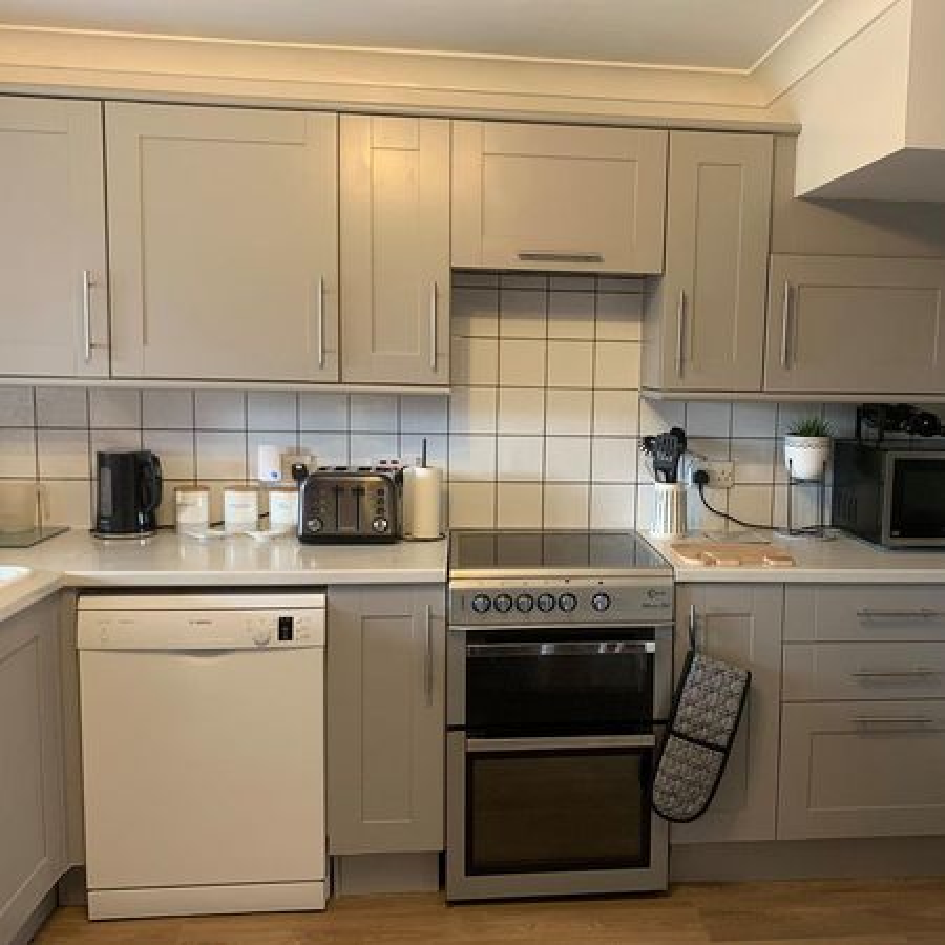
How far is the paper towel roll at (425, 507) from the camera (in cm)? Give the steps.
Edges: (422, 466), (422, 540)
Actual span ≈ 22.3 cm
Span in pixels = 540 - 466 = 74 px
Focal length ≈ 830 px
Depth = focal length × actual span / span in pixels = 830 × 22.3 / 74 = 250.1 cm
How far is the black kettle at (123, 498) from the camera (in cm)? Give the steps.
Edges: (126, 449), (126, 536)
Actual span ≈ 25.6 cm
Span in pixels = 536 - 449 = 87 px
Depth = focal length × actual span / span in pixels = 830 × 25.6 / 87 = 244.2 cm
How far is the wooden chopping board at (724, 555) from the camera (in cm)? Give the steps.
Edges: (675, 554), (791, 555)
Actual span ≈ 32.0 cm
Span in pixels = √((791 - 675)² + (555 - 554)²) = 116 px
Depth = focal length × actual span / span in pixels = 830 × 32.0 / 116 = 229.0 cm
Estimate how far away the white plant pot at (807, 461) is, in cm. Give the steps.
Edges: (784, 458), (830, 458)
Actual span ≈ 14.3 cm
Span in pixels = 830 - 784 = 46 px
Depth = focal length × actual span / span in pixels = 830 × 14.3 / 46 = 258.0 cm
